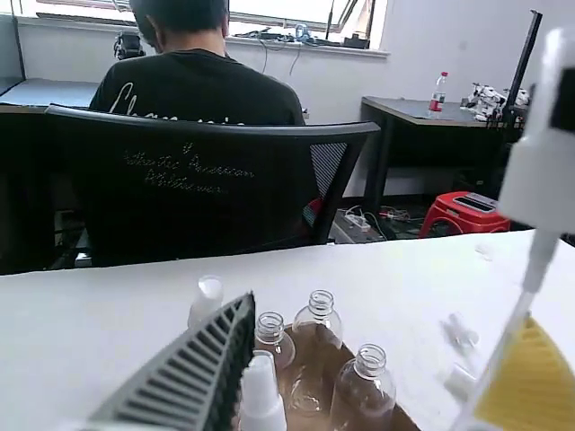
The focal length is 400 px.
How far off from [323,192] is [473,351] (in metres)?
0.421

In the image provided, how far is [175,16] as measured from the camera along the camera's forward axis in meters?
0.919

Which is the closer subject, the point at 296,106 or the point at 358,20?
the point at 296,106

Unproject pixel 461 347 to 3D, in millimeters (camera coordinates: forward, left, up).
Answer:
(462, -197, -148)

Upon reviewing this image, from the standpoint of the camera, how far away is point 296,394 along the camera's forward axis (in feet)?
1.201

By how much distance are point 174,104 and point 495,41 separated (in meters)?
2.966

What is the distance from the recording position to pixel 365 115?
300.2cm

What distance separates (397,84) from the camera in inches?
116.93

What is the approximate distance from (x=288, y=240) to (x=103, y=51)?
2048 mm

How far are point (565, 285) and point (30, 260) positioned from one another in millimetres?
1815

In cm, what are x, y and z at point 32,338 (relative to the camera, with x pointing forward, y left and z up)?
(42.9, 26.9, -12.9)

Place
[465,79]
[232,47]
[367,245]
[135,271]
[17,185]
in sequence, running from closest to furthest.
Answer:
[135,271] < [367,245] < [17,185] < [232,47] < [465,79]

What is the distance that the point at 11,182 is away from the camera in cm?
170.7

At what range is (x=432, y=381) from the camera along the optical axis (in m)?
0.411

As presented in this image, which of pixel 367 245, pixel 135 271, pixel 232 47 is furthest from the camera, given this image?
pixel 232 47

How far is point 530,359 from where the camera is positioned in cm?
8.9

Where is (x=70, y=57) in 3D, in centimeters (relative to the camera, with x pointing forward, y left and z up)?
(228.1, 121.9, 89.8)

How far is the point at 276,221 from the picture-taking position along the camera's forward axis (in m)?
0.772

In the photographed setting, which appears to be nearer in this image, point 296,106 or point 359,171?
point 296,106

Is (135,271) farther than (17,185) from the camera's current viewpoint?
No

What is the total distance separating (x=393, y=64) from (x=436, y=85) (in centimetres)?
39.6

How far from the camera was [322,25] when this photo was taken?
2.741 metres

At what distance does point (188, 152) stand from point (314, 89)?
2.338m
